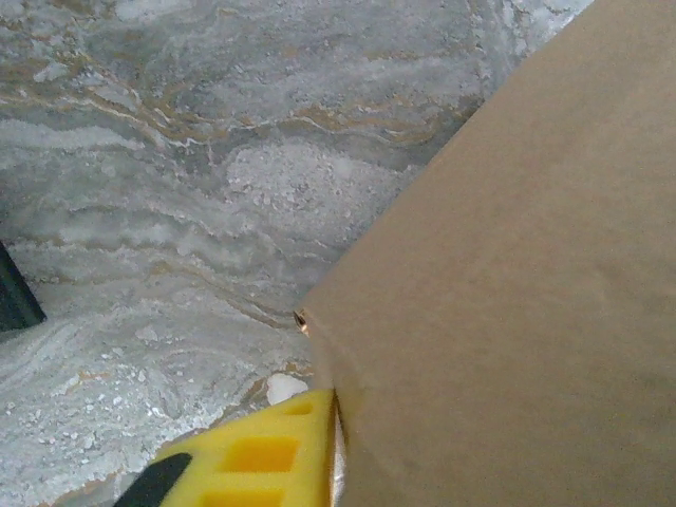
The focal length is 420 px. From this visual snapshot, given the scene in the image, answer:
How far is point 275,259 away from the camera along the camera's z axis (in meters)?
0.226

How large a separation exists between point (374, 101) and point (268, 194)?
84 millimetres

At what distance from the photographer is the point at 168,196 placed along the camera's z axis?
0.714ft

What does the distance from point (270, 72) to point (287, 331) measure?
145 mm

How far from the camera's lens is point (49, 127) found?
0.684 ft

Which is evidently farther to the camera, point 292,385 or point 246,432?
point 292,385

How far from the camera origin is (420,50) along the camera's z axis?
254 millimetres

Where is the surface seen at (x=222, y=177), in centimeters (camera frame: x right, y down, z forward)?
(-6.5, -4.1, 22.4)

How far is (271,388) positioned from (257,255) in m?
0.072

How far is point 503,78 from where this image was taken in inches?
10.38

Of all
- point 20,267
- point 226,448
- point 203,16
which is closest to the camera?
point 226,448

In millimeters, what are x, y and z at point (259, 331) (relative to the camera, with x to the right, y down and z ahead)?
(-45, 41, 222)

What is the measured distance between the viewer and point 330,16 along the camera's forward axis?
0.244 m

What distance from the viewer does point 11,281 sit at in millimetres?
193

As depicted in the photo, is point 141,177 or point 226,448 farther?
point 141,177

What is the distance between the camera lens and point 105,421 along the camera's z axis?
0.667ft

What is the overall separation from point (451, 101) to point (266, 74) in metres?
0.113
